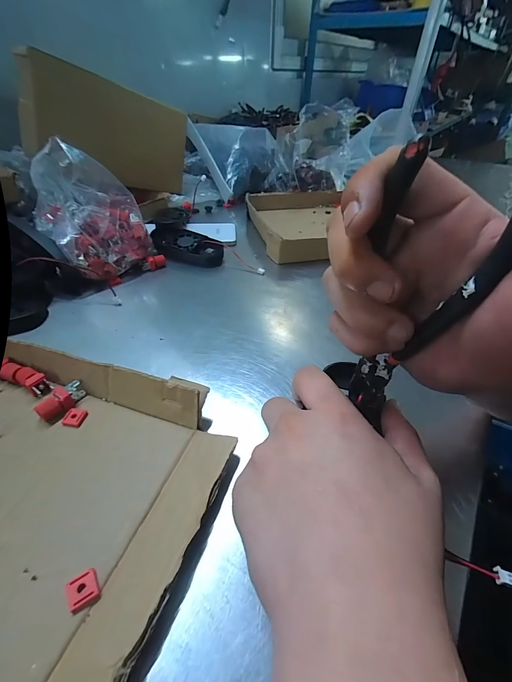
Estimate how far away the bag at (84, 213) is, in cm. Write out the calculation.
Opposite edges: (33, 157), (138, 263)
Real size ≈ 17.9 cm
Apparent size = sqrt((138 - 33)^2 + (263 - 157)^2) = 149 px
Focal length ≈ 310 px
Distance = focal length * real size / apparent size = 310 * 17.9 / 149 = 37.2 cm
